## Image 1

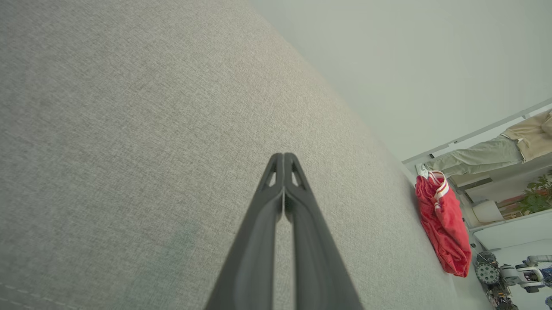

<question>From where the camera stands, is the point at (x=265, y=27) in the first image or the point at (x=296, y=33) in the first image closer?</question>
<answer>point at (x=265, y=27) in the first image</answer>
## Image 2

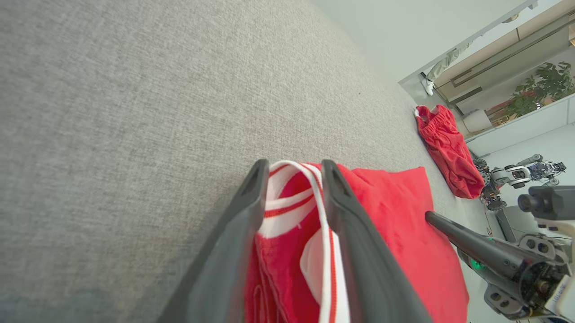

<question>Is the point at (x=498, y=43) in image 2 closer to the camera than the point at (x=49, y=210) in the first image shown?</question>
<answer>Nope</answer>
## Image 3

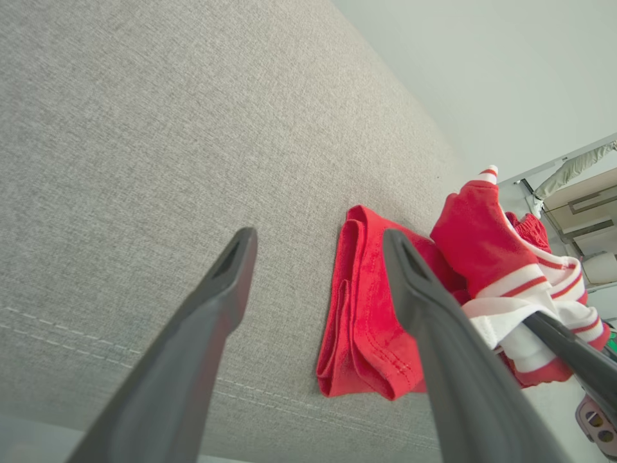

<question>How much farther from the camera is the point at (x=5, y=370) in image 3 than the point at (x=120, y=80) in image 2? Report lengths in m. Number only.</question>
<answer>0.022</answer>
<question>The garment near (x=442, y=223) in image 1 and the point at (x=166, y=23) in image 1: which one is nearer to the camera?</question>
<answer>point at (x=166, y=23) in image 1</answer>
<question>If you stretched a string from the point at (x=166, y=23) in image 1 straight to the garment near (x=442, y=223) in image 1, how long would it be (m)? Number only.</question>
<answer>0.556</answer>
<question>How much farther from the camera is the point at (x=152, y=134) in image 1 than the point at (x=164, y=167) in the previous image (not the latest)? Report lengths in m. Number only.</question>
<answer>0.053</answer>
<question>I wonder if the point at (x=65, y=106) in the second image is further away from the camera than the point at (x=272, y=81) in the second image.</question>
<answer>Nope</answer>
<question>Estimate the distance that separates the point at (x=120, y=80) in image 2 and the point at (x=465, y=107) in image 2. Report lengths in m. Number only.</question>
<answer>4.216</answer>
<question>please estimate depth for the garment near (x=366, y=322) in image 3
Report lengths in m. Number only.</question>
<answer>0.211</answer>
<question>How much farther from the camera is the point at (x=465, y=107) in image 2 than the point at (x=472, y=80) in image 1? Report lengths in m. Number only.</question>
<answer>2.556</answer>
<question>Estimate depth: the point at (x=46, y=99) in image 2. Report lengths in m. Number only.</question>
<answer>0.079</answer>
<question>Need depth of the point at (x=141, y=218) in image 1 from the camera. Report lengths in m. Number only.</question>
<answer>0.135</answer>
